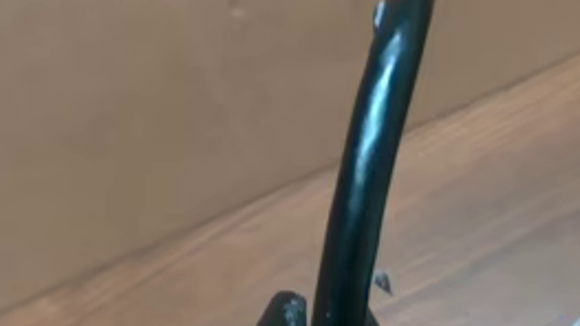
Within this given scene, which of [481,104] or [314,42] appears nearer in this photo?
[314,42]

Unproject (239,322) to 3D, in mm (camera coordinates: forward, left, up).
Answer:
(664, 44, -141)

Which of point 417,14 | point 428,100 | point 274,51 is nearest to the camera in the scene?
point 417,14

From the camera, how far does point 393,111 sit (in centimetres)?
8.1

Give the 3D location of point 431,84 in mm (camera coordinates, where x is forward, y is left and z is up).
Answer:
(696, -139, 77)

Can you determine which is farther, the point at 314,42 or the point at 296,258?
the point at 296,258

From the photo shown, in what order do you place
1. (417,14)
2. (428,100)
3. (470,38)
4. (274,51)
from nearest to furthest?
1. (417,14)
2. (274,51)
3. (470,38)
4. (428,100)

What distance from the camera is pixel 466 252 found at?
2.093 ft

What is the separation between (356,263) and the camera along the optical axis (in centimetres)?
8.0

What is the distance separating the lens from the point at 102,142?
2.056ft

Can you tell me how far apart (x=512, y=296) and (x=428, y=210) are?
112 millimetres

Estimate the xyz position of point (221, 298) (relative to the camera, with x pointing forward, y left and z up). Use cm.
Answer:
(68.2, 6.1, -12.3)

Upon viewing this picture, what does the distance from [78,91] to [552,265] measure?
41.8 cm

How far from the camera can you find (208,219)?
2.430 feet

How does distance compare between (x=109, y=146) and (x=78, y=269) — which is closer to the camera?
(x=109, y=146)

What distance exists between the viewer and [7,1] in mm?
508

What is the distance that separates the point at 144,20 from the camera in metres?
0.55

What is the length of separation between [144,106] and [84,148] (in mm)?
64

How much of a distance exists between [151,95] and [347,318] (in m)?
0.54

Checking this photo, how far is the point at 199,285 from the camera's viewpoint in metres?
0.70

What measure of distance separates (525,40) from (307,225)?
283 mm

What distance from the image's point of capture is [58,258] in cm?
71.5

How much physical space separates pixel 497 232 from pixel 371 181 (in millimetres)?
591
